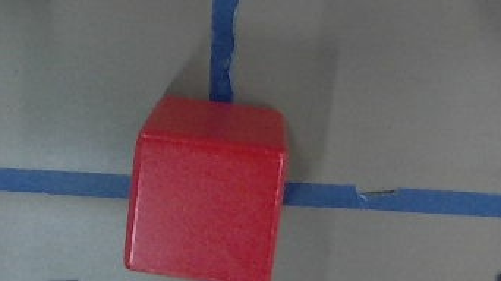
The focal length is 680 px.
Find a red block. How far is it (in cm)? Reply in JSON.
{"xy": [208, 171], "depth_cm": 21.7}
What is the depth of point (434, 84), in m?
0.258
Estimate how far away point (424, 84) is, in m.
0.259
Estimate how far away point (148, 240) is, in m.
0.221
